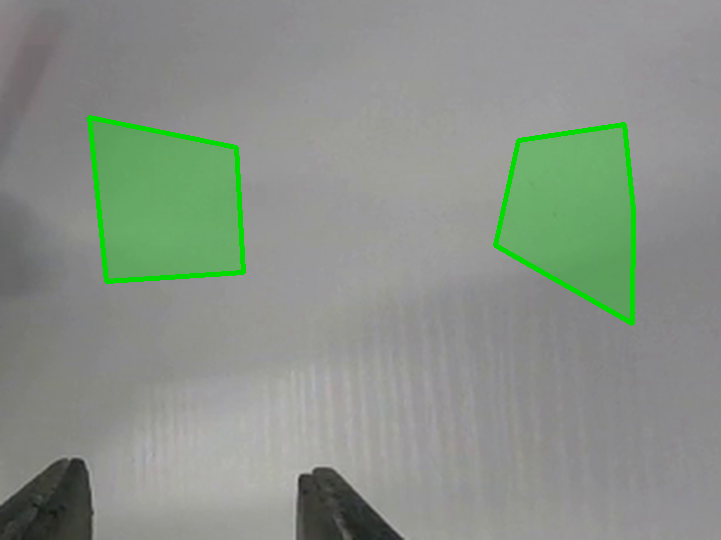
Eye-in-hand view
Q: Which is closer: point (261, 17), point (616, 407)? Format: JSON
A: {"value": "point (616, 407)"}
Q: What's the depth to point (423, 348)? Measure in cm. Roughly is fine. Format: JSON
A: {"value_cm": 27}
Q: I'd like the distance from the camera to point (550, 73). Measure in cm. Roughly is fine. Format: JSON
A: {"value_cm": 30}
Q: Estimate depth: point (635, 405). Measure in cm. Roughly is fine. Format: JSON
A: {"value_cm": 26}
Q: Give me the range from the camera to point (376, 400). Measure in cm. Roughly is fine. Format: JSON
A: {"value_cm": 27}
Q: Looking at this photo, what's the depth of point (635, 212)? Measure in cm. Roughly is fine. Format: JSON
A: {"value_cm": 28}
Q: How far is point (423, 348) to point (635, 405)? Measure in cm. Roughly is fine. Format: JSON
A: {"value_cm": 6}
